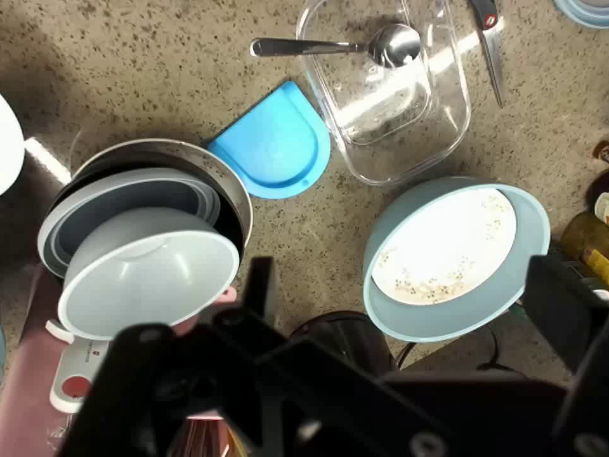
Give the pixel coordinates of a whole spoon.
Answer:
(346,47)

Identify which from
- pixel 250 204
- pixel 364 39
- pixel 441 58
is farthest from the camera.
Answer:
pixel 250 204

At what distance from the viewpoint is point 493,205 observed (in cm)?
53.6

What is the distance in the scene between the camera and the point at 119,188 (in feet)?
1.217

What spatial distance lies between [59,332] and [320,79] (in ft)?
1.087

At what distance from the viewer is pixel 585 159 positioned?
23.11 inches

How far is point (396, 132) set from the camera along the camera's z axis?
500 mm

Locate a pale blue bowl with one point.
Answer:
(434, 322)

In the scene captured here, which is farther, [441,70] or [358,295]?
[358,295]

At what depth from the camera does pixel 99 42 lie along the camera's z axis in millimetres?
388

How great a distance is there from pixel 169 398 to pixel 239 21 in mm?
370

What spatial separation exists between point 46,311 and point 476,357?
63.7 centimetres

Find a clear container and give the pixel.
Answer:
(390, 120)

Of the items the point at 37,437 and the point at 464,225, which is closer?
the point at 37,437

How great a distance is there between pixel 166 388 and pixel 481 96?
490 mm

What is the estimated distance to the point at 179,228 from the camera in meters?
0.367

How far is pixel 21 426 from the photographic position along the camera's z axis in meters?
0.354

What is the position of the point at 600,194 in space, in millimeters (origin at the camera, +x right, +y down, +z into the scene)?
(393, -45, 609)

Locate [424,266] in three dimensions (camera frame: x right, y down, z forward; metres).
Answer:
(0.152, 0.049, 0.585)

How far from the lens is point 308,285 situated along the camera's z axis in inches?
23.66

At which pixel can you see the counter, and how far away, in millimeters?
(313, 228), 551 millimeters
